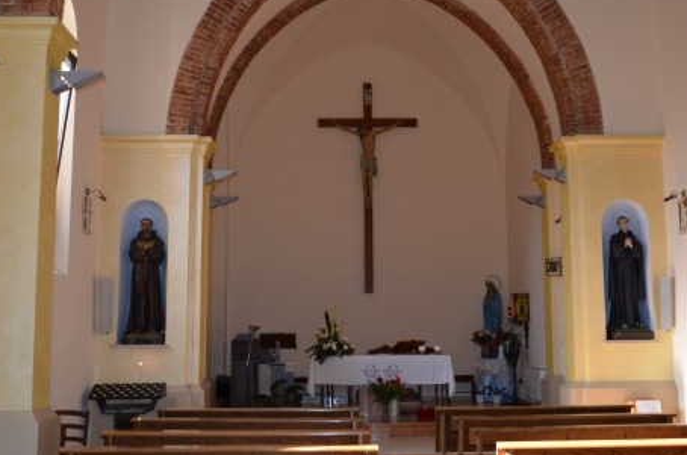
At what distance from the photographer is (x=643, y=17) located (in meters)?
11.6

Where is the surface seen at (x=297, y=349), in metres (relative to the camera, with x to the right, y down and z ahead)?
(-0.76, 2.03, 16.96)

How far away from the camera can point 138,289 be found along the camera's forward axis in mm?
11126

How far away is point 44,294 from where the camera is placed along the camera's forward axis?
7.12m

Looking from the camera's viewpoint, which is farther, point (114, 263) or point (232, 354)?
point (232, 354)

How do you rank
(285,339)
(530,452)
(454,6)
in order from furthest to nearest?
(285,339) > (454,6) > (530,452)

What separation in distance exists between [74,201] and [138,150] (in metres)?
1.48

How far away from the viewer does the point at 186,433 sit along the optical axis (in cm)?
673

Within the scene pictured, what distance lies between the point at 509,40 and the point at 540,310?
416 cm

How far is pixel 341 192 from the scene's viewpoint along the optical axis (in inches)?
699

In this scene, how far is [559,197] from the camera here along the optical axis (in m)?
12.8

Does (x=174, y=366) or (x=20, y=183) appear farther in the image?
(x=174, y=366)

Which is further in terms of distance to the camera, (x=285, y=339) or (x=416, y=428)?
(x=285, y=339)

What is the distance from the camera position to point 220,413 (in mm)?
8930

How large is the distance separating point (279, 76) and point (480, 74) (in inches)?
135

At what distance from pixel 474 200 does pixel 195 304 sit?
7.71 metres

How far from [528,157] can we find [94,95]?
775 centimetres

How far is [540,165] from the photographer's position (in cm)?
1468

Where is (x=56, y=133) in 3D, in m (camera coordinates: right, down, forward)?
(-2.08, -0.68, 7.45)

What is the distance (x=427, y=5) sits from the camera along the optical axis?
16.3 metres

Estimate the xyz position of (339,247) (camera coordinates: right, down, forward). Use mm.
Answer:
(-64, 338, 17590)

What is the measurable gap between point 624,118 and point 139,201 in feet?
18.1

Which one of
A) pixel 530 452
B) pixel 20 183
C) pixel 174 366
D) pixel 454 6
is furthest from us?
pixel 454 6
